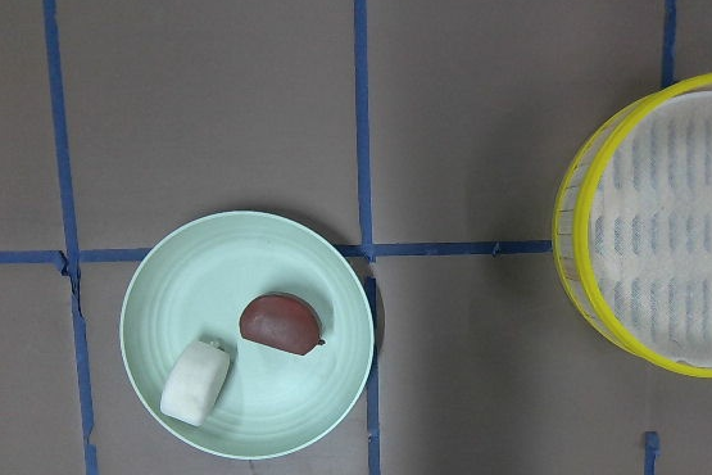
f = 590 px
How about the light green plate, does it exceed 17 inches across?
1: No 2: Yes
1
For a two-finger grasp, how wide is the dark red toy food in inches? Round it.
2 inches
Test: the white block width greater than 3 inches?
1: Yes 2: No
2
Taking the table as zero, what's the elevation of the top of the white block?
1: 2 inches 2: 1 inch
1
